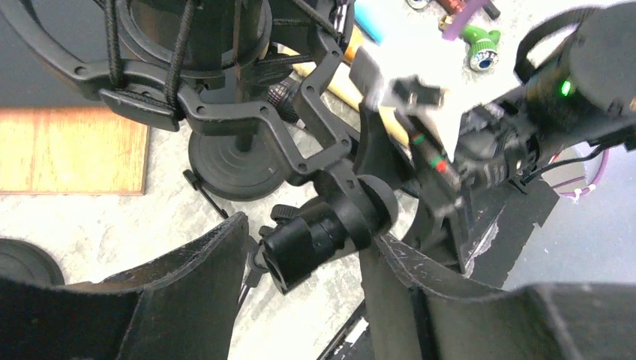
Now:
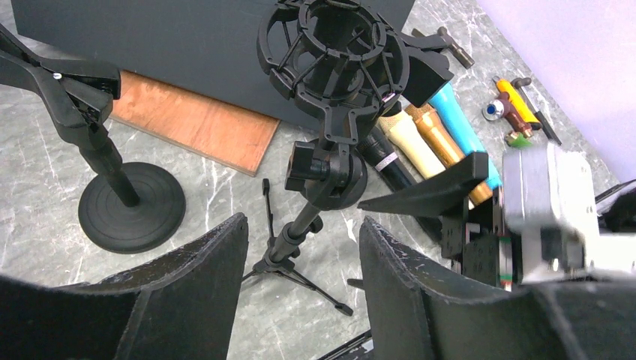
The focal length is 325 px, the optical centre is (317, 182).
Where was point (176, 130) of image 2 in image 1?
out of view
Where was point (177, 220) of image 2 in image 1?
hidden
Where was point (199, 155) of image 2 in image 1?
[52, 195]
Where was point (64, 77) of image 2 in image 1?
out of view
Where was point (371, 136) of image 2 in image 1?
[279, 84]
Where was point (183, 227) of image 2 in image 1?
hidden
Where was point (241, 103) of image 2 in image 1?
[77, 100]
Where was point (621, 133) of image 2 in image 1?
out of view
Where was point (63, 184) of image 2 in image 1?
out of view
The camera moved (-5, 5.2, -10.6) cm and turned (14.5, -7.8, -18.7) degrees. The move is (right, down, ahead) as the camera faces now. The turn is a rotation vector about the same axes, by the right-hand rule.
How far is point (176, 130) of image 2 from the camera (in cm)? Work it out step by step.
Same point in image 1: out of view, so can't triangulate
Depth ≈ 42.1 cm
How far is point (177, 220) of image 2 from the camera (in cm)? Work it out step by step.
Same point in image 1: hidden, so can't triangulate
Depth ≈ 37.7 cm
